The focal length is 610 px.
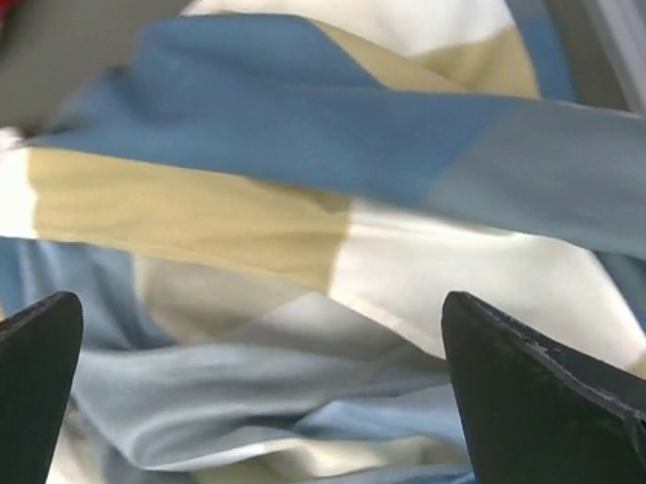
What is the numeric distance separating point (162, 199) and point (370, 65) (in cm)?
12.4

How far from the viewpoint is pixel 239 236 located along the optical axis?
0.301 m

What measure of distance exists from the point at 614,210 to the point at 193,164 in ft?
0.563

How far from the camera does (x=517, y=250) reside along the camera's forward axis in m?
0.256

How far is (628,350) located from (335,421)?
124 millimetres

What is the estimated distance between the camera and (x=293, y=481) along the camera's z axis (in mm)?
288

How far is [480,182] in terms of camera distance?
0.801 feet

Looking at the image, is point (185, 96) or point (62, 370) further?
point (185, 96)

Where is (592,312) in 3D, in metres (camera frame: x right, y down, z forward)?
(0.106, 0.028, 0.247)

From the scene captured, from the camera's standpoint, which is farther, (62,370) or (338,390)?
(338,390)

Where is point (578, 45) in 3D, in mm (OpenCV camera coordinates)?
(138, -106, 332)

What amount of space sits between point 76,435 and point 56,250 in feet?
0.340

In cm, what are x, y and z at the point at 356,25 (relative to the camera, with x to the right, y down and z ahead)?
(1.8, -12.0, 33.2)

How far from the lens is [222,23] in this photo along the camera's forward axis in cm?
29.9

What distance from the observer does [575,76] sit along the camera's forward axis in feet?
1.089

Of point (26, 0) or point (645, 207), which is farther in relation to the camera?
point (26, 0)

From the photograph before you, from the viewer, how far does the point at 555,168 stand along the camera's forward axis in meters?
0.245

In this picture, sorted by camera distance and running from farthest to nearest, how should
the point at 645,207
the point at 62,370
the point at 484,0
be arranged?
the point at 484,0
the point at 645,207
the point at 62,370

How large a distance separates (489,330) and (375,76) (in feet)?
0.655

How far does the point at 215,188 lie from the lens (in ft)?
0.959

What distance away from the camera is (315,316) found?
317 millimetres

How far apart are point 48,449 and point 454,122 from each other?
19.8cm

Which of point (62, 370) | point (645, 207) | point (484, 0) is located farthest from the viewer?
point (484, 0)
